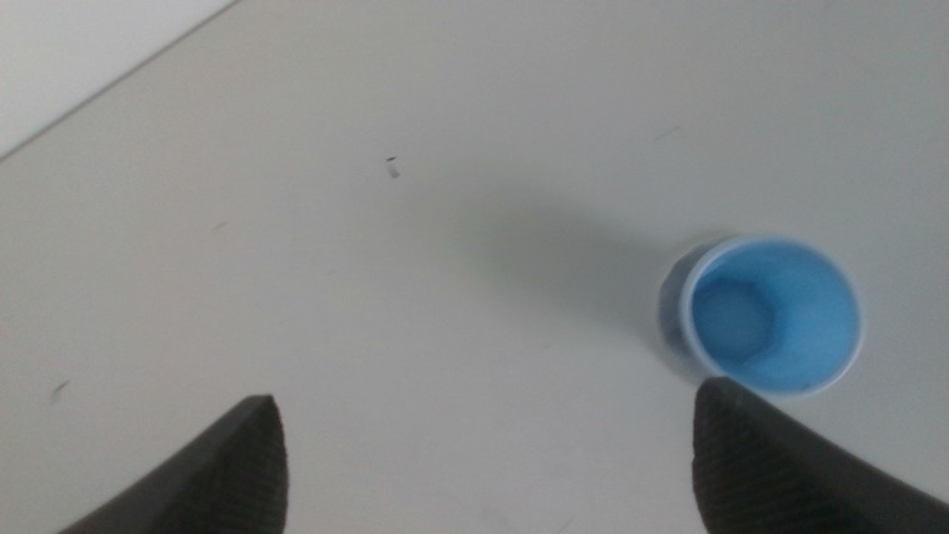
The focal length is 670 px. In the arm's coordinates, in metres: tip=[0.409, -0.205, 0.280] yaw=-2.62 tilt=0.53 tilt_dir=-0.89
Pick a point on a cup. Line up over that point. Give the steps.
Cup: at (773, 315)
Where the gripper would land: (529, 395)
Gap right in the picture ≈ 0.130 m
Gap up in the picture ≈ 0.039 m
Picture right, in the arm's axes = (cos(yaw), sin(yaw)) = (cos(-2.62), sin(-2.62)) = (-0.867, -0.498)
Picture up, in the arm's axes = (-sin(yaw), cos(yaw)) = (0.498, -0.867)
Move = gap right * picture right + gap up * picture up = 0.130 * (-0.867, -0.498) + 0.039 * (0.498, -0.867) = (-0.093, -0.099) m
Goal = tip + move = (0.409, -0.205) + (-0.093, -0.099) = (0.316, -0.304) m
Length of the move = sqrt((-0.093)^2 + (-0.099)^2) = 0.136 m
Lined up to begin with (within 0.02 m)? 0.136 >= 0.02, so no
